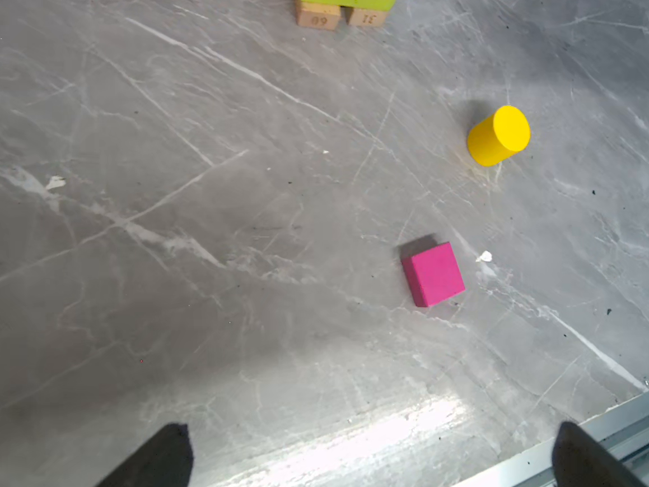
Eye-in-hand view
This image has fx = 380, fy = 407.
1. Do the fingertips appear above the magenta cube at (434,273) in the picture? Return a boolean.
False
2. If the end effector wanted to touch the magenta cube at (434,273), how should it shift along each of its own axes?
Right by 4 cm, down by 4 cm, forward by 13 cm
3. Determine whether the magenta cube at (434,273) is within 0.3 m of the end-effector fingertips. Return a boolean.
True
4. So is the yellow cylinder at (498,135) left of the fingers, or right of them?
Right
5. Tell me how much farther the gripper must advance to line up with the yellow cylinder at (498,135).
18 cm
